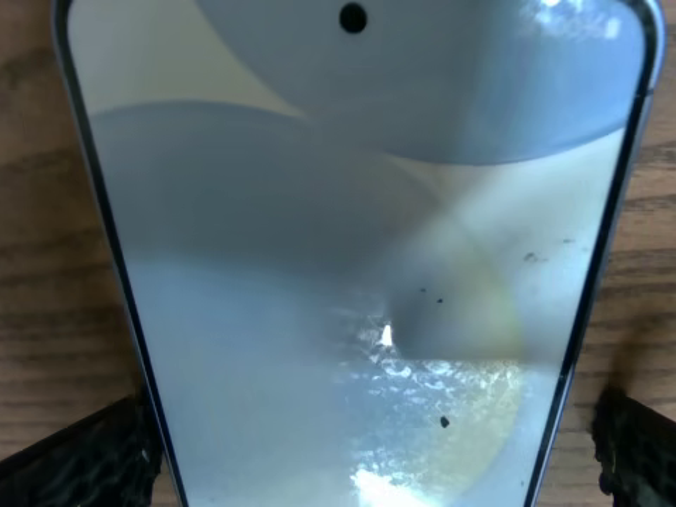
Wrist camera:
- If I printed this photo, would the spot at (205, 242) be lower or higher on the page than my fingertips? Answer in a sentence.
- In the photo, the spot at (205, 242) appears higher than the fingertips.
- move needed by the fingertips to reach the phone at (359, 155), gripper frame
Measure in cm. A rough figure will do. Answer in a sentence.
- Travel 0 centimetres to the left, 6 centimetres up and 1 centimetre back.
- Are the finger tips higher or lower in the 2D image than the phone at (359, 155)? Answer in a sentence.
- The finger tips are lower in the 2D image.
